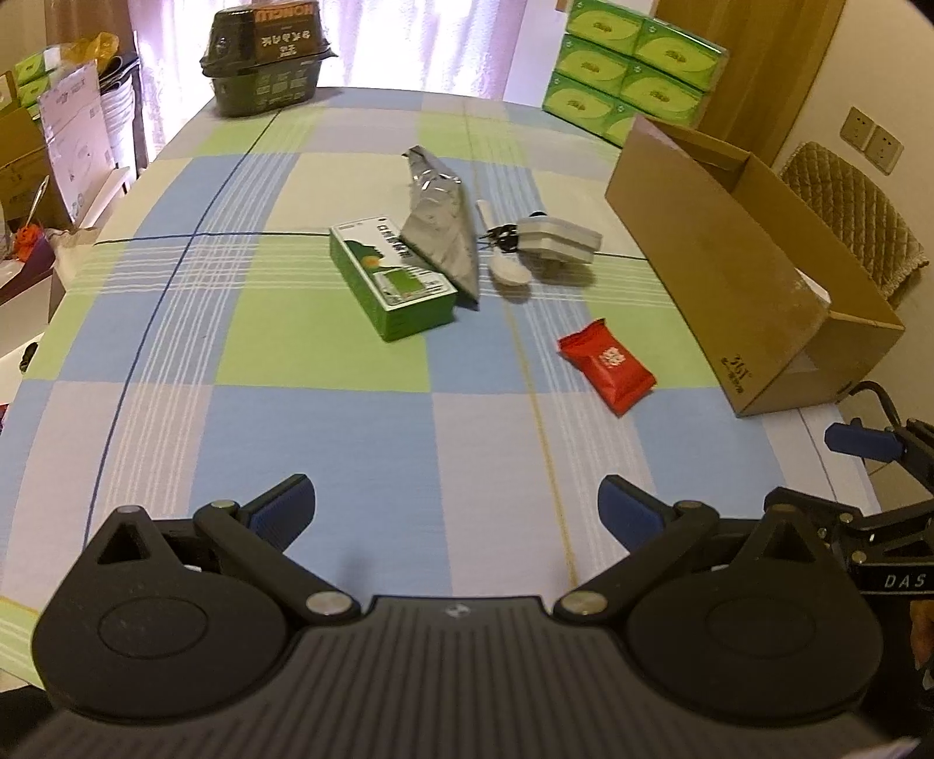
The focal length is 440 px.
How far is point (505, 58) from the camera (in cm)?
124.3
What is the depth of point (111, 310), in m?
0.273
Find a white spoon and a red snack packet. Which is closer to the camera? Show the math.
White spoon: pixel (506, 264), depth ≈ 36.4 cm
Red snack packet: pixel (607, 365), depth ≈ 30.2 cm
Comparison: 30.2 < 36.4
Closer to the camera: red snack packet
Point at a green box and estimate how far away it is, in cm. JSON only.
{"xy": [392, 275], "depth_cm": 30.3}
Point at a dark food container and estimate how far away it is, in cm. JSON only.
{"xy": [266, 56], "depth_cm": 43.4}
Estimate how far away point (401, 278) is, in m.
0.303
